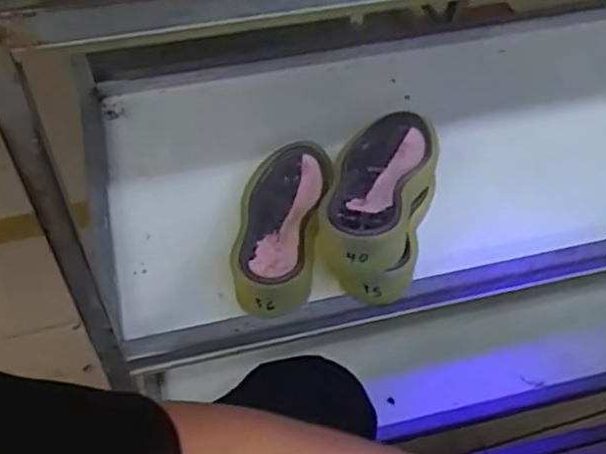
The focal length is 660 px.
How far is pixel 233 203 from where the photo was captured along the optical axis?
0.80 meters

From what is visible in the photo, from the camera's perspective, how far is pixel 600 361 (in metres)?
1.12

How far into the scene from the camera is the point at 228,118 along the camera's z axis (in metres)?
1.03

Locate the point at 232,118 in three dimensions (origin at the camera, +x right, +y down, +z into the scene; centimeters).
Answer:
(-11.0, -17.0, 102.7)

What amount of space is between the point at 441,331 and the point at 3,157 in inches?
59.40

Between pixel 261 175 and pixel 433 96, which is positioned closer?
pixel 261 175

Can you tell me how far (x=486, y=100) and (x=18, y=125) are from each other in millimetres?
863

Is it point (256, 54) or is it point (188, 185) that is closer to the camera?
point (188, 185)

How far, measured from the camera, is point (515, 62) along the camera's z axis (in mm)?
1087

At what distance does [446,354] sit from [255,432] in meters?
0.83

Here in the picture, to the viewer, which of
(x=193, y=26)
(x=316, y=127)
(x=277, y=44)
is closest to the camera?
(x=193, y=26)

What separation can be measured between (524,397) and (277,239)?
58.6 cm

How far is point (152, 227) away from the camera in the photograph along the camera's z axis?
796 millimetres

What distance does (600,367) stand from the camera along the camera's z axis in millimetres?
1114

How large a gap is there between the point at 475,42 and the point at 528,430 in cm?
83.9

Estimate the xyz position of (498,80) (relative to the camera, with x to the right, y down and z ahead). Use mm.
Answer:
(323, -243, 1096)

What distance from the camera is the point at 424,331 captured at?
1.17 metres

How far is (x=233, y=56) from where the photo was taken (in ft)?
3.11

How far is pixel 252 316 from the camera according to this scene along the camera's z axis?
0.69 m

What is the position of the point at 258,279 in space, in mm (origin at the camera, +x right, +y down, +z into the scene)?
(-46, 54, 681)

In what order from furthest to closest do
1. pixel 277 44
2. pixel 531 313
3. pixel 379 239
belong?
pixel 531 313 → pixel 277 44 → pixel 379 239

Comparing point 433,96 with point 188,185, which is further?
point 433,96

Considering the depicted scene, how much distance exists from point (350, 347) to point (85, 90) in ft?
2.00
